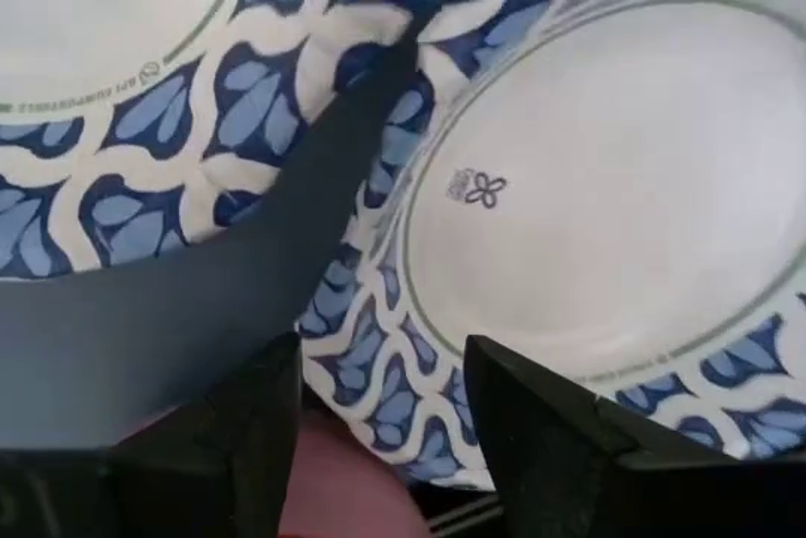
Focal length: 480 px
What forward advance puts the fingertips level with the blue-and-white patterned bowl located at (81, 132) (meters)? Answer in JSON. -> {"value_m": 0.008}
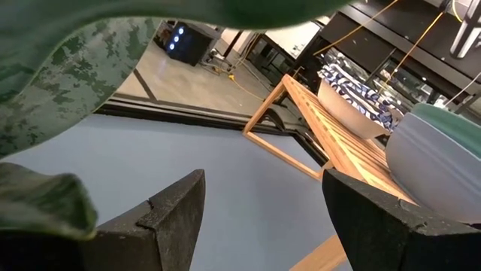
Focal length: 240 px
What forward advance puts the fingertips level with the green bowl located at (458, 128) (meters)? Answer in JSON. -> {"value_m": 0.127}
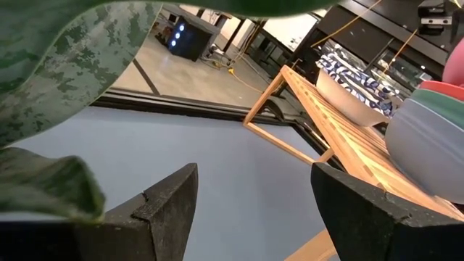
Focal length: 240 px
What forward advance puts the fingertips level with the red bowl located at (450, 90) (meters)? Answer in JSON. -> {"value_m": 0.138}
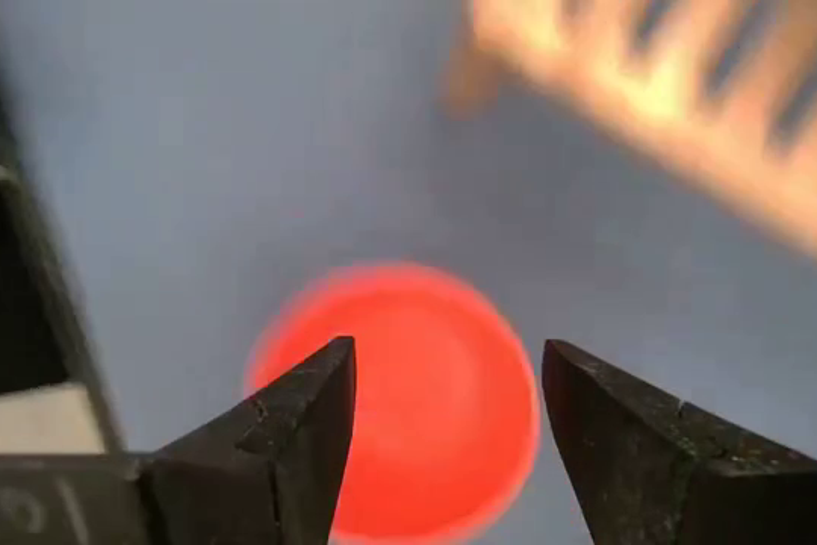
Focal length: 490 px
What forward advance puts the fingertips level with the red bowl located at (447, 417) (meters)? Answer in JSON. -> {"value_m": 0.170}
